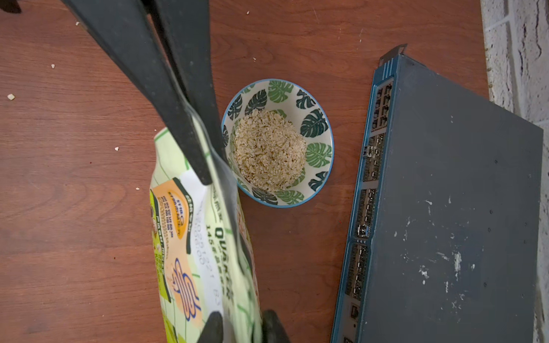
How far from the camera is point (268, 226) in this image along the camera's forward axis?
0.298 m

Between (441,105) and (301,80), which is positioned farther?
(441,105)

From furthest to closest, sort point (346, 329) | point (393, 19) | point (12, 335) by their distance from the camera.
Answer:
point (393, 19), point (346, 329), point (12, 335)

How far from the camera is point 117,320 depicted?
225mm

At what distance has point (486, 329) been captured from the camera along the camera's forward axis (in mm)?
355

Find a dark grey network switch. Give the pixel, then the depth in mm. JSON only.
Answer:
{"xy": [449, 236], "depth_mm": 352}

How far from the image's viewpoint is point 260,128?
11.15 inches

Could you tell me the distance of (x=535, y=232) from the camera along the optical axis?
42.0 cm

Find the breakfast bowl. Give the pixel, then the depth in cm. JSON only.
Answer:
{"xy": [316, 121], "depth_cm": 28.6}

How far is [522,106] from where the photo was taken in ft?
1.549

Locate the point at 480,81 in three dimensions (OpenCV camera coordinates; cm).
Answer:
(35.3, -14.4, 48.8)

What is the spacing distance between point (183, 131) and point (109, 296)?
233 mm

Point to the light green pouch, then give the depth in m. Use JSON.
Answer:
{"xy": [194, 259], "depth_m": 0.114}

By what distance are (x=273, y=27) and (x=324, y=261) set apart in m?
0.290

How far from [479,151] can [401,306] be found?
9.39 inches

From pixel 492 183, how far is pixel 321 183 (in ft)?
0.951

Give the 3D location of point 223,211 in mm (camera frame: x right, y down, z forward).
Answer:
(-20, 14, 91)

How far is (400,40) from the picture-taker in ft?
1.397

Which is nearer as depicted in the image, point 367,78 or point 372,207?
point 372,207

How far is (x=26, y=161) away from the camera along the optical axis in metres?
0.212
